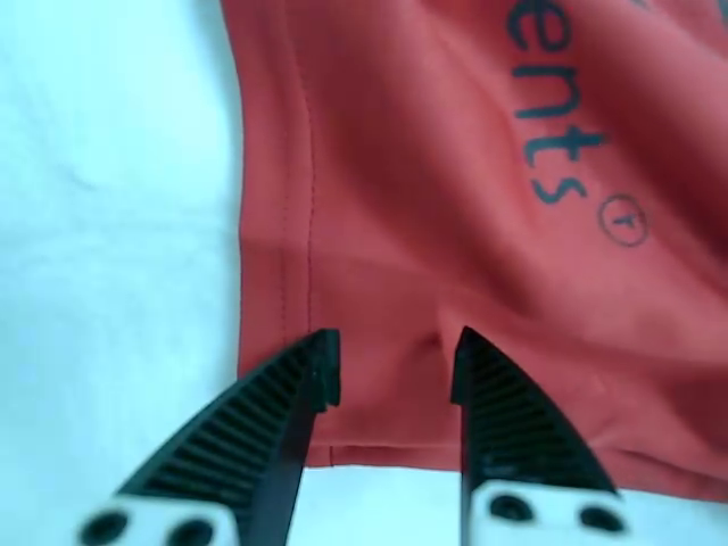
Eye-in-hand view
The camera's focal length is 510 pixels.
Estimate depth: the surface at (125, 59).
Maybe 5.0 inches.
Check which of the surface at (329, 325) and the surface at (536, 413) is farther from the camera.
The farther one is the surface at (329, 325).
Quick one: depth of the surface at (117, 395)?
That's 5.9 inches.
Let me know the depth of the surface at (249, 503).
The surface at (249, 503) sits about 3.2 inches away.
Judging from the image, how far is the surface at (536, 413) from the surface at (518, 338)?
My estimate is 1.8 inches.
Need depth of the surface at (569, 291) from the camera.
5.2 inches.
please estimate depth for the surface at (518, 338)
5.5 inches.
